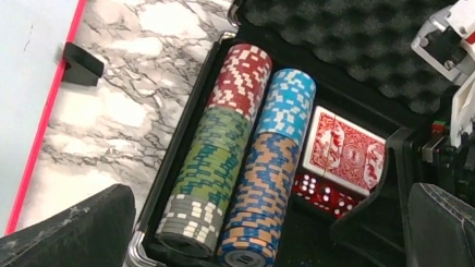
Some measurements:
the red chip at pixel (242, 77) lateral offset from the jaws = Left by 3.3 centimetres
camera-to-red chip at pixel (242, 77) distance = 36.8 centimetres
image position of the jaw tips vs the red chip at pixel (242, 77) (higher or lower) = Lower
